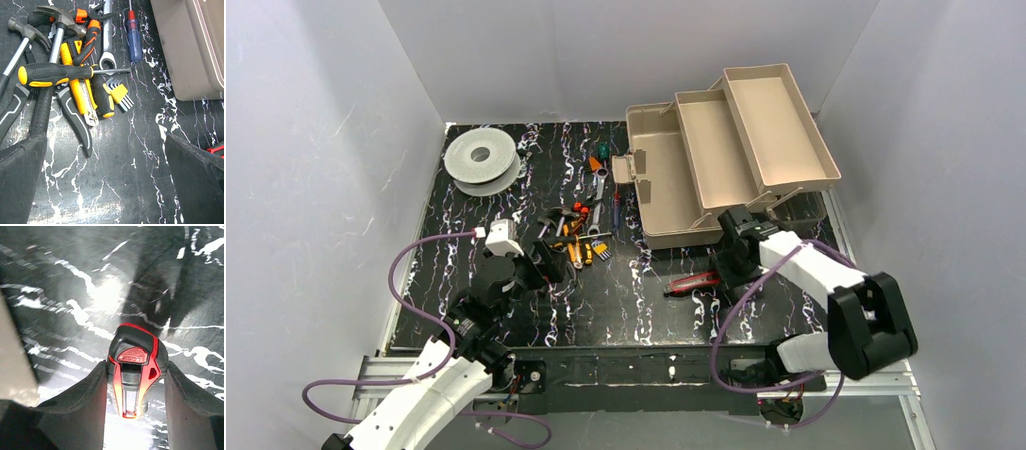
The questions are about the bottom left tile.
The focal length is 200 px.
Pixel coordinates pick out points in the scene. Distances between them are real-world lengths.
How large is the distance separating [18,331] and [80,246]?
0.111 metres

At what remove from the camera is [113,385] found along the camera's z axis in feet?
0.447

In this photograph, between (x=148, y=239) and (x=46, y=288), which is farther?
(x=46, y=288)

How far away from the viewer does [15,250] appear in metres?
0.132

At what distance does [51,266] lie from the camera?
133mm

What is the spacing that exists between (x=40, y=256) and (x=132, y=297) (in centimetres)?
6.1

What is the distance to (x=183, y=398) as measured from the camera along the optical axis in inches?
3.07

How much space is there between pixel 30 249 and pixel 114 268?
0.170 ft

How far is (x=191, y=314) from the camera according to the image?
0.130 metres

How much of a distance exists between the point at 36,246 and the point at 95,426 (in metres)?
0.106

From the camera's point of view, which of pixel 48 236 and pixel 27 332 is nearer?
pixel 48 236

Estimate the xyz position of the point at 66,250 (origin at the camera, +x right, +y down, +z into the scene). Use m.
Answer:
(-0.026, -0.051, 0.122)

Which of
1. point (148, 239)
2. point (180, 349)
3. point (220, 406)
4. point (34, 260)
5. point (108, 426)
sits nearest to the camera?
point (220, 406)

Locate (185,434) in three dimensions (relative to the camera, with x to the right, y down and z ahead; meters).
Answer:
(0.027, 0.036, 0.071)

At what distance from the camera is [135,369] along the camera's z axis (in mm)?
123

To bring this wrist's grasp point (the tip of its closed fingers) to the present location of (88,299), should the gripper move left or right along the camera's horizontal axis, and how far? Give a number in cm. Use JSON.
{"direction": "left", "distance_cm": 3.5}

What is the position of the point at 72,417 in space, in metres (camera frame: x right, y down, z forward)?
(-0.011, 0.023, 0.061)

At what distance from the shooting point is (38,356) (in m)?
0.218

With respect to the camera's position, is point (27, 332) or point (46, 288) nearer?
point (46, 288)

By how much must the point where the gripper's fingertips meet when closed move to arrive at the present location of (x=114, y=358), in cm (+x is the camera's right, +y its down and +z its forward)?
(-1.7, -0.9, -2.8)

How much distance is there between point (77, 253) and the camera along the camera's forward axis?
122 mm

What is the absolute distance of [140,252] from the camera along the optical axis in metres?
0.110

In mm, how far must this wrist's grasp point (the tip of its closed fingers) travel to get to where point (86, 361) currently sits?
69

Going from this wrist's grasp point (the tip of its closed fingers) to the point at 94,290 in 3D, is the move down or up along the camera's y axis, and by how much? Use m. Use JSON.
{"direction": "up", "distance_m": 0.052}

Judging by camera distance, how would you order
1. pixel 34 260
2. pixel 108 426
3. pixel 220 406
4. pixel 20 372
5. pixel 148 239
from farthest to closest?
pixel 108 426, pixel 20 372, pixel 34 260, pixel 148 239, pixel 220 406

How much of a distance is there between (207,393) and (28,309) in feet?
0.472

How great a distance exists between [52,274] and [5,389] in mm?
121
